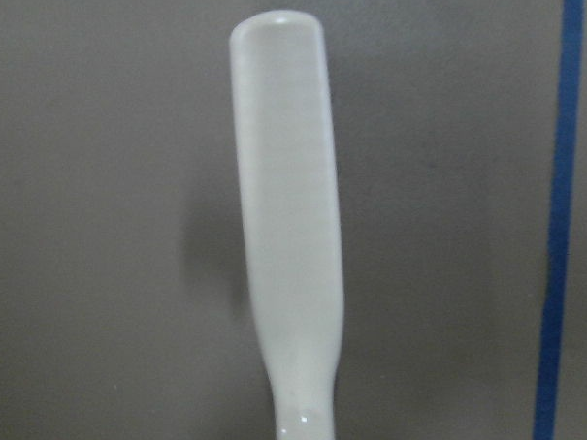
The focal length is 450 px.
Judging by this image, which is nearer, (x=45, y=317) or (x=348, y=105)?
(x=348, y=105)

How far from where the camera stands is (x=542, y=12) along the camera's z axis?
226mm

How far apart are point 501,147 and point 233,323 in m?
0.17

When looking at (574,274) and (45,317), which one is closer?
(574,274)

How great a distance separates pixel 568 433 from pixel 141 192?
0.852 feet

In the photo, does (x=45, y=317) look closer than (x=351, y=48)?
No

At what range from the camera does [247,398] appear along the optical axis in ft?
0.81

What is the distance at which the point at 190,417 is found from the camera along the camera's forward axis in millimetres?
250

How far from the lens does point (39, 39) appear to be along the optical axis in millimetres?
254

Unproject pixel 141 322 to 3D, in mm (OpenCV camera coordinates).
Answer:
(-86, 58, 252)

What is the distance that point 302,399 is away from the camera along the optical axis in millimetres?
194

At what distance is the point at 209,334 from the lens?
0.815ft

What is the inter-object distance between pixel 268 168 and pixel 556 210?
149 millimetres

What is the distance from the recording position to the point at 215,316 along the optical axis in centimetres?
24.8

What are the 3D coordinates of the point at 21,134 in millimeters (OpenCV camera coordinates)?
(-157, -50, 257)

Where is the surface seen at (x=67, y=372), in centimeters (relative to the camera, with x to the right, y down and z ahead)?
(-13.1, 8.8, 25.7)

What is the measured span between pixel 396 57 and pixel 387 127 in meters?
0.04

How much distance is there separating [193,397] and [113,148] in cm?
14.7

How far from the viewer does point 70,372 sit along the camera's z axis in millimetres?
257

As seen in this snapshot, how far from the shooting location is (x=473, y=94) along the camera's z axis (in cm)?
23.1

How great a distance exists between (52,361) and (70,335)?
0.02 meters
